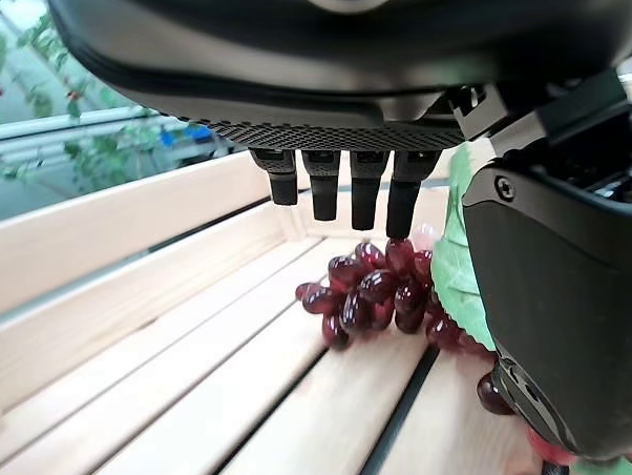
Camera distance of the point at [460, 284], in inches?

6.1

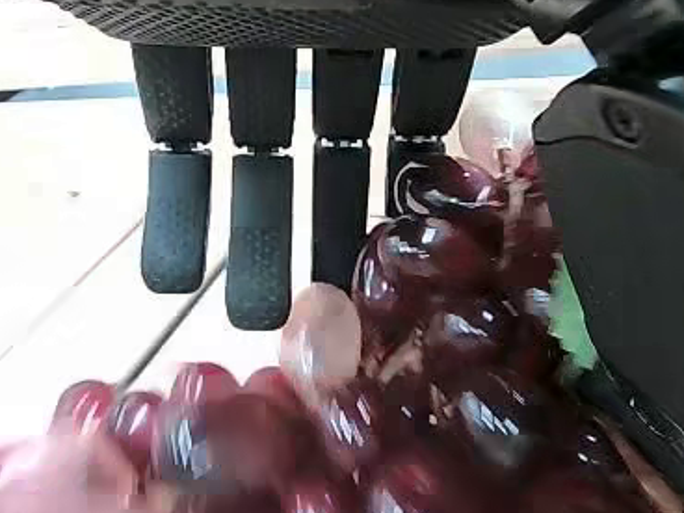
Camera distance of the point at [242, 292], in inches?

5.2

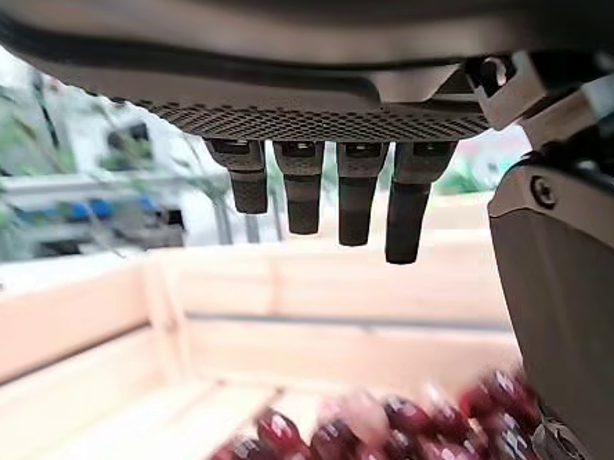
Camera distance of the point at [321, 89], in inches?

2.4

